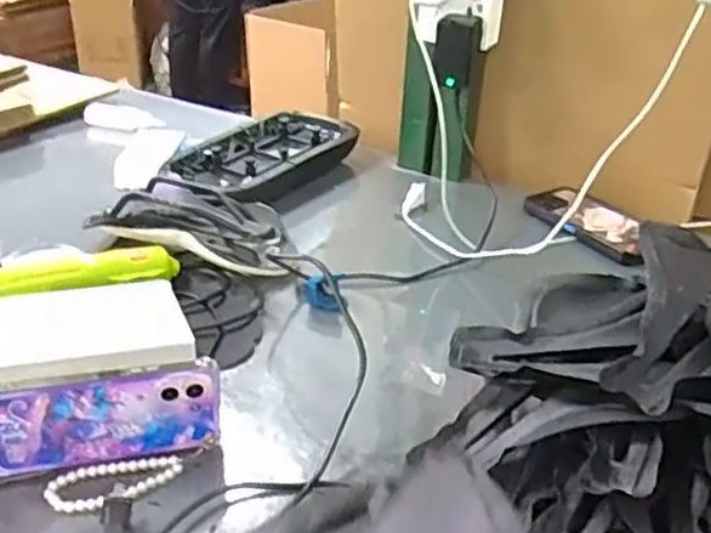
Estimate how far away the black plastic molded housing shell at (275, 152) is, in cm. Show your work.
Edges: (169, 170), (359, 131)
Real size ≈ 25.6 cm
Size in the image = √((359 − 169)² + (170 − 131)²) = 194 px
Focal length ≈ 770 px
Depth = focal length × real size / size in the image = 770 × 25.6 / 194 = 101.6 cm
